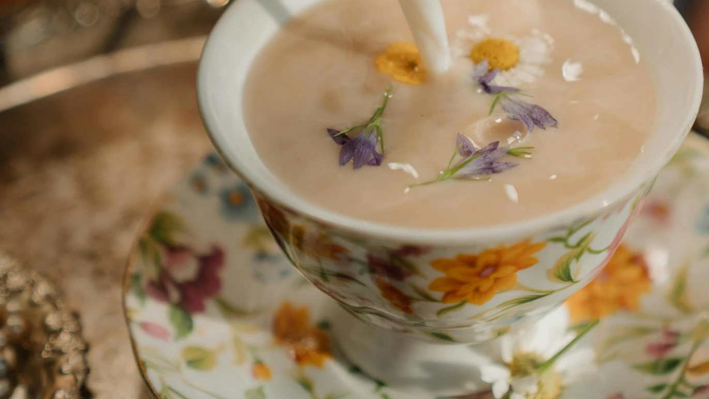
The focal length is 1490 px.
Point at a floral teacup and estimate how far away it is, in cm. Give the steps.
Location: (464, 257)
Opposite edges: (281, 246), (682, 20)
Size in pixels = √((682 − 281)² + (246 − 20)²) = 460 px
True size ≈ 8.6 cm
Depth = focal length × true size ÷ size in pixels = 1490 × 8.6 ÷ 460 = 27.9 cm
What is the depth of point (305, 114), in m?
0.291
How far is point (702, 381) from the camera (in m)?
0.292
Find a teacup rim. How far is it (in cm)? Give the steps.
Location: (416, 233)
Opposite edges: (201, 108), (697, 112)
Size in pixels = √((697 − 201)² + (112 − 108)²) = 496 px
True size ≈ 8.7 cm
Depth = focal length × true size ÷ size in pixels = 1490 × 8.7 ÷ 496 = 26.1 cm
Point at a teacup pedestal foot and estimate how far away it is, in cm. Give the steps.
Location: (412, 358)
Opposite edges: (332, 336), (488, 384)
Size in pixels = √((488 − 332)² + (384 − 336)²) = 163 px
True size ≈ 3.3 cm
Depth = focal length × true size ÷ size in pixels = 1490 × 3.3 ÷ 163 = 30.2 cm
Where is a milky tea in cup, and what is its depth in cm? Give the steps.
Location: (456, 122)
Opposite edges: (245, 111), (653, 97)
Size in pixels = √((653 − 245)² + (111 − 97)²) = 408 px
True size ≈ 7.9 cm
Depth = focal length × true size ÷ size in pixels = 1490 × 7.9 ÷ 408 = 28.9 cm
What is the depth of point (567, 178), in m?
0.272
